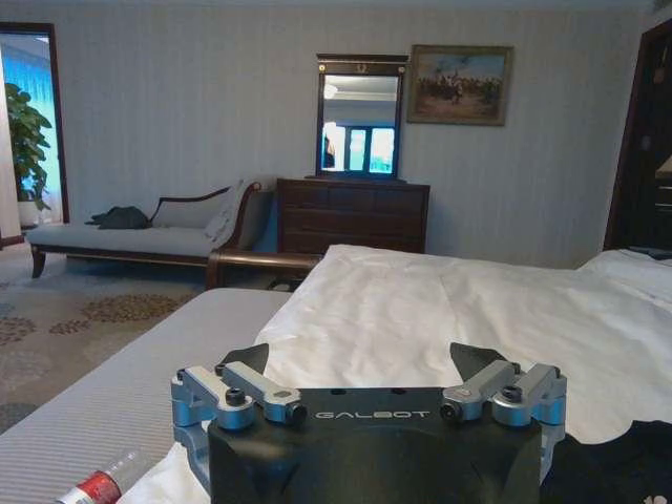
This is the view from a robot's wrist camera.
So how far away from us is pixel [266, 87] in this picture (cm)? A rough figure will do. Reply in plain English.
The camera is separated from pixel [266, 87] by 343cm.
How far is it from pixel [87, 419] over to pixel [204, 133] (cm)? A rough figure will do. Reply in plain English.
Pixel [87, 419] and pixel [204, 133] sit about 316cm from each other.
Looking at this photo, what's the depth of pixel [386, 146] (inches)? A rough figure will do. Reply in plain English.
Looking through the camera, pixel [386, 146] is about 134in away.
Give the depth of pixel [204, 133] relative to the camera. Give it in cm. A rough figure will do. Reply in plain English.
The distance between the lens and pixel [204, 133] is 355cm.
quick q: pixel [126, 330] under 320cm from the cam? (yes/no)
Yes.
